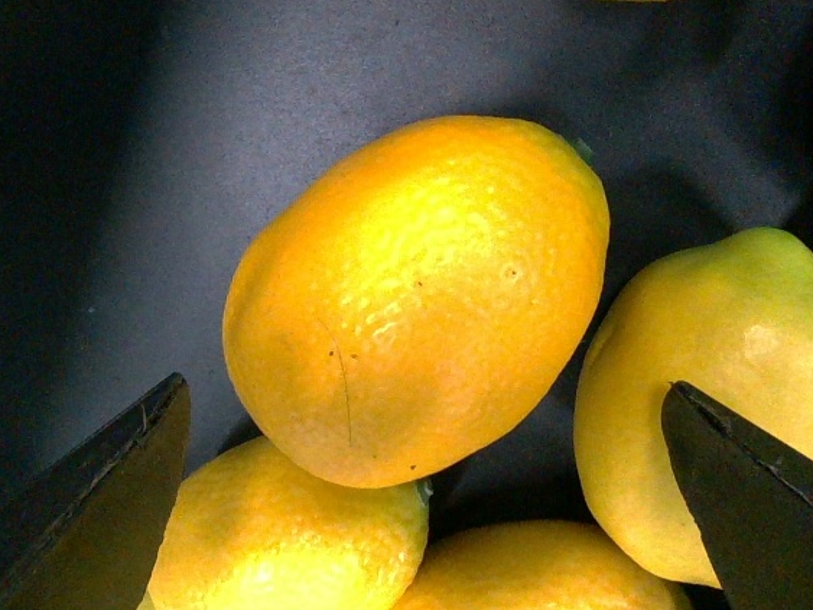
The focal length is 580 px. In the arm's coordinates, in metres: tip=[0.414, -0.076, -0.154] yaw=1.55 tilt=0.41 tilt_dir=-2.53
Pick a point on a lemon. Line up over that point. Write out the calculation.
Lemon: at (405, 312)
Going straight down, the gripper lands at: (424, 399)
Offset right in the picture ≈ -0.003 m
Offset up in the picture ≈ 0.016 m
Picture right, in the arm's axes = (cos(yaw), sin(yaw)) = (cos(1.55), sin(1.55)) = (0.021, 1.000)
Picture up, in the arm's axes = (-sin(yaw), cos(yaw)) = (-1.000, 0.021)
Move = offset right · picture right + offset up · picture up = -0.003 · (0.021, 1.000) + 0.016 · (-1.000, 0.021) = (-0.016, -0.003) m
Target = tip + move = (0.414, -0.076) + (-0.016, -0.003) = (0.398, -0.079) m
Distance to move = √((-0.016)² + (-0.003)²) = 0.016 m
Lined up already (within 0.02 m)? 0.016 < 0.02, so yes
